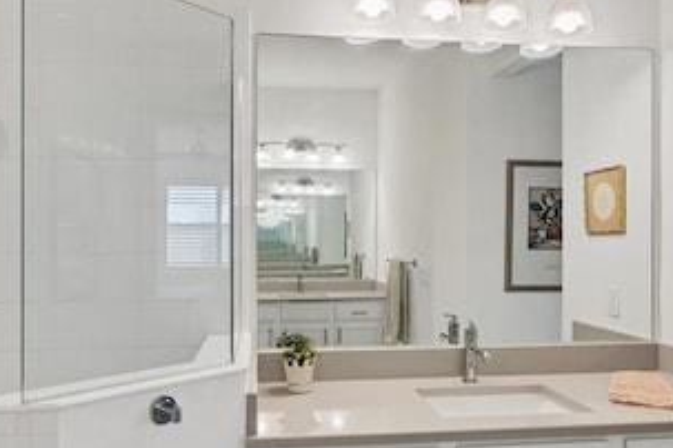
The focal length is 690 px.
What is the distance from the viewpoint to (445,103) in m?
2.52

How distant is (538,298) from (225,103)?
1.35m

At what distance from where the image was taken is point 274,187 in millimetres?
2384

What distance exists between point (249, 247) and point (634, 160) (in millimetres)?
1413

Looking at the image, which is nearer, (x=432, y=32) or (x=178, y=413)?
(x=178, y=413)

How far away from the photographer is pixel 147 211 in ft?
5.63

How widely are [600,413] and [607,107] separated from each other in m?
1.16

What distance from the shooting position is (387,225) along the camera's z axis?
8.34 ft

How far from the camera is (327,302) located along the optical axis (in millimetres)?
2440

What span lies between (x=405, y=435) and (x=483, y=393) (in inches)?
23.6

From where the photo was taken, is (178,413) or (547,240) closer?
(178,413)

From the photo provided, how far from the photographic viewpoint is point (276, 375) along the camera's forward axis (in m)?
2.32

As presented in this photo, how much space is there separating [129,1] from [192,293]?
0.75 metres

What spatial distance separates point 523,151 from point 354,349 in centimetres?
96

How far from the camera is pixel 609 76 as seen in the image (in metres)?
2.53

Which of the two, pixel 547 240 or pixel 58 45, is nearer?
pixel 58 45

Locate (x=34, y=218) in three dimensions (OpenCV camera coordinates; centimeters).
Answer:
(-67, -1, 151)

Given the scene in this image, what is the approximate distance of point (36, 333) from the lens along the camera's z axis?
4.91 feet

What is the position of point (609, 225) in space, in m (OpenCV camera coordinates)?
(0.99, 0.01, 2.52)

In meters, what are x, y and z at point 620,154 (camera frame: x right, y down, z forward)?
(1.03, -0.25, 2.52)

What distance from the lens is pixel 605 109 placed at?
254 centimetres
